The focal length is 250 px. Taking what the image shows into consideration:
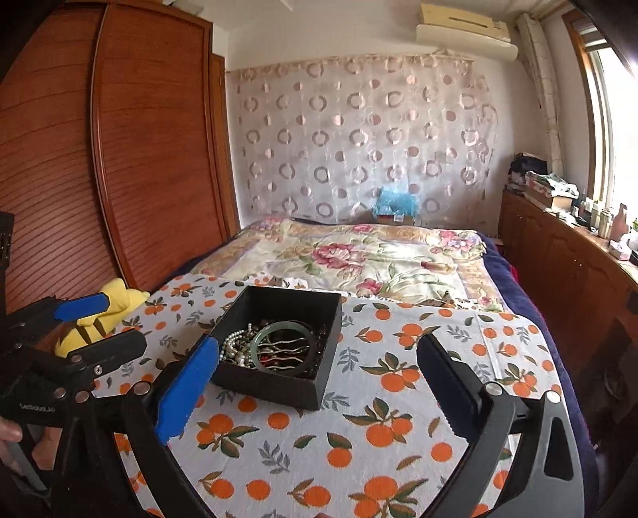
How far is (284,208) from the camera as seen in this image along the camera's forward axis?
224.9 centimetres

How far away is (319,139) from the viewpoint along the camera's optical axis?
1.862 meters

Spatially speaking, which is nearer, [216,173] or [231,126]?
[216,173]

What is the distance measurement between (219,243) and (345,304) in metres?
1.195

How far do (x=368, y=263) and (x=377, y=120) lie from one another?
1345mm

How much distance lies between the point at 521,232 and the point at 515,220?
0.448 feet

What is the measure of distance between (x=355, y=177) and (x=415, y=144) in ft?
1.924

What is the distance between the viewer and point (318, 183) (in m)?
2.058

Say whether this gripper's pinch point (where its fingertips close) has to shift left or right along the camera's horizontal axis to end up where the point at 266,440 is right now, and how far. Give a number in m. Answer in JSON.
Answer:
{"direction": "left", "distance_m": 0.049}

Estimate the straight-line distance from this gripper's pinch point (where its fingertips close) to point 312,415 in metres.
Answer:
0.134

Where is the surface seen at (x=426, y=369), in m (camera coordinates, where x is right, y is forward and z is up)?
(0.047, 0.093, -0.044)

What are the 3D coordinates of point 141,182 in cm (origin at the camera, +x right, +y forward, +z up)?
(-72.4, 77.2, 35.4)

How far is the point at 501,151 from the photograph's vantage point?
144.2 centimetres

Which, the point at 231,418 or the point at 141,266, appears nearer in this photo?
the point at 231,418

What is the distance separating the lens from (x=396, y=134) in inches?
66.90

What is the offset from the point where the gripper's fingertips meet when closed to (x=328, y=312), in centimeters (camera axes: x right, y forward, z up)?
(1.2, 16.5, -1.7)

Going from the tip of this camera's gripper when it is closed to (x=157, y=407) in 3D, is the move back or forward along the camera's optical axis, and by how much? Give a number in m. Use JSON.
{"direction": "back", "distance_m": 0.073}

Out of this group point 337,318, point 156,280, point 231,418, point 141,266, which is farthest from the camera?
point 156,280

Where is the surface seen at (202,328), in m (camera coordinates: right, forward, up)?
(-0.170, 0.328, -0.088)

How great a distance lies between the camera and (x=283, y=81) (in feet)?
5.450

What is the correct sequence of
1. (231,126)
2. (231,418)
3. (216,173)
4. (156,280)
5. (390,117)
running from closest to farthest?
1. (231,418)
2. (156,280)
3. (216,173)
4. (390,117)
5. (231,126)

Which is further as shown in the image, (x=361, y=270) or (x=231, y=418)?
(x=361, y=270)

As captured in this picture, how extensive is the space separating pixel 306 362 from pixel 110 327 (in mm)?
622

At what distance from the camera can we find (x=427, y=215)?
75.16 inches

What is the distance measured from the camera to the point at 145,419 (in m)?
0.048

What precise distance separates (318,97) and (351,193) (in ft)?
2.935

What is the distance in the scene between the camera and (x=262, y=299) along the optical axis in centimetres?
31.6
